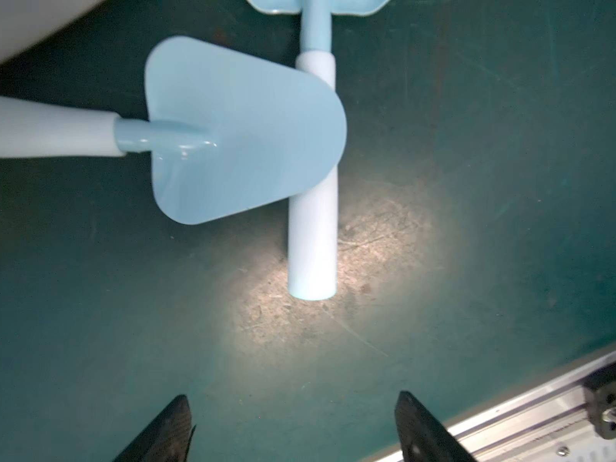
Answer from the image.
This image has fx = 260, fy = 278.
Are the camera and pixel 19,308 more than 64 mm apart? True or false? True
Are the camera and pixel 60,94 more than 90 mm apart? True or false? True
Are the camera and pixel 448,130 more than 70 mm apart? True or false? True
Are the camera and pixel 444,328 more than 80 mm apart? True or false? True
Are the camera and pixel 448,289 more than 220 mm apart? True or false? False
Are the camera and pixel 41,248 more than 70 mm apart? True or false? True
